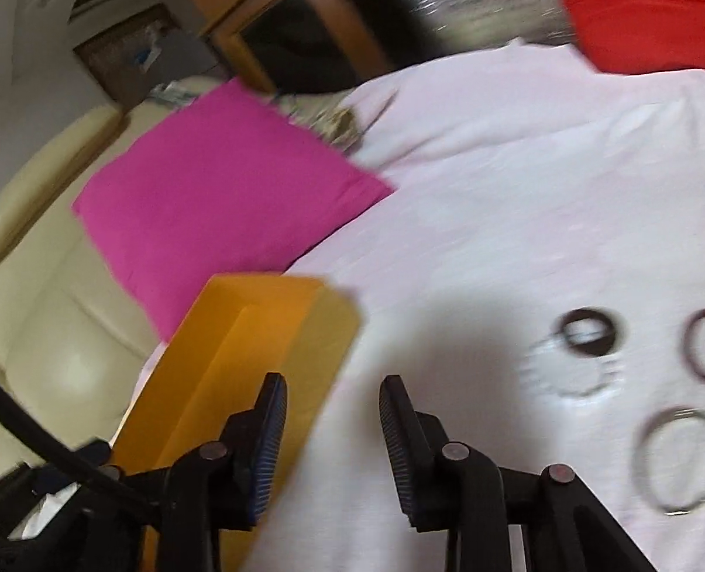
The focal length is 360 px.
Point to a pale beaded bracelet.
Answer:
[572, 374]

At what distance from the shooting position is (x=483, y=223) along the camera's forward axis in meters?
0.333

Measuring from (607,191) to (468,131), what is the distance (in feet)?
0.819

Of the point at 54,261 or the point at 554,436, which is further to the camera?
the point at 54,261

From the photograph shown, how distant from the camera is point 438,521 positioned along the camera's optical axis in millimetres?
67

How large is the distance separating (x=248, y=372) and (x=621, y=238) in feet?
1.228

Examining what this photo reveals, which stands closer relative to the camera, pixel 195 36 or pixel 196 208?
pixel 196 208

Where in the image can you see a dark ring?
[587, 330]

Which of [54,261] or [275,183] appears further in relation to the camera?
[54,261]

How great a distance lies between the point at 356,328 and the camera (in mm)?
311

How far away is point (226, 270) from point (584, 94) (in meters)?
0.550

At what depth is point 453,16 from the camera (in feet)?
2.383

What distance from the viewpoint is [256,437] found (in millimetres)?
86

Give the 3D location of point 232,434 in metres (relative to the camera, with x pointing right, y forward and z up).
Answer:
(-0.032, 0.088, -0.041)

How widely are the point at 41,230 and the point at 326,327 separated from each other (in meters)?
0.663

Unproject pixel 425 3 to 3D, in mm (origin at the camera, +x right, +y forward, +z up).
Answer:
(209, 724, 750)

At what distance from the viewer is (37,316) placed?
0.448 m

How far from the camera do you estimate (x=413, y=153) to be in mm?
529

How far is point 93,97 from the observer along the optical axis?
116.26 inches

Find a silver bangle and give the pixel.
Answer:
(680, 459)
